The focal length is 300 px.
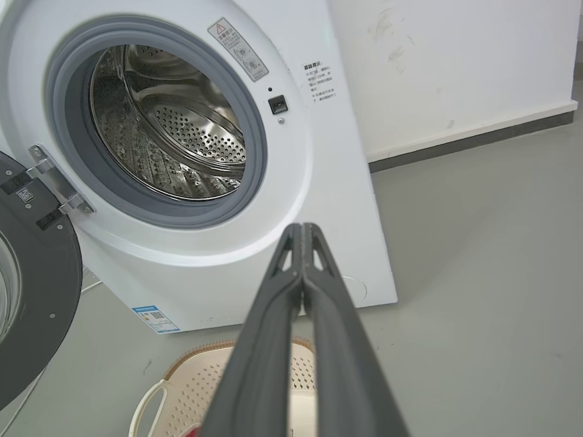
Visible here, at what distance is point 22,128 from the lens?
1.567ft

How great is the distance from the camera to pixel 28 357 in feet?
1.599

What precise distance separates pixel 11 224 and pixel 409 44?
1011mm

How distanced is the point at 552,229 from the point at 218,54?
785mm

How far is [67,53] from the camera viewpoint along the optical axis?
0.397 metres

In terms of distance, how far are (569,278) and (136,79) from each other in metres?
1.095

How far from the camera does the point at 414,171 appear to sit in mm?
1031

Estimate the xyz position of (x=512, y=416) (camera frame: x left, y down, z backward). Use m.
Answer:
(-0.341, 0.306, -0.444)

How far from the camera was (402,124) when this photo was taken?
991 mm

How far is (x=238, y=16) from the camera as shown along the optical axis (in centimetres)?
35.0

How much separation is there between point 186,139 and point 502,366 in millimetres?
905

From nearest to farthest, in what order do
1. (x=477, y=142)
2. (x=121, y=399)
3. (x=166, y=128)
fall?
(x=121, y=399) → (x=166, y=128) → (x=477, y=142)

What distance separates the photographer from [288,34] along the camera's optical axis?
0.345 metres

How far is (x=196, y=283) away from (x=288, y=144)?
372 mm

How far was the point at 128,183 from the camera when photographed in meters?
0.581

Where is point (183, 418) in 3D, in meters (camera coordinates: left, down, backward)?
(0.194, 0.360, -0.539)

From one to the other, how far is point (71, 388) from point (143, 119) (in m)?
0.761

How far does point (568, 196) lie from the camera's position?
719 millimetres

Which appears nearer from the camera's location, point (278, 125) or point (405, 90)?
point (278, 125)

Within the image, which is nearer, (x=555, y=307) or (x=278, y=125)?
(x=278, y=125)

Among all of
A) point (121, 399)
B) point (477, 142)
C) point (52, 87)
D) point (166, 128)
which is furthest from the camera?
point (477, 142)

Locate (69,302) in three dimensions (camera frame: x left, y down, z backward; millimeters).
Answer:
(395, 150, -533)

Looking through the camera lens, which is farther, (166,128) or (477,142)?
(477,142)
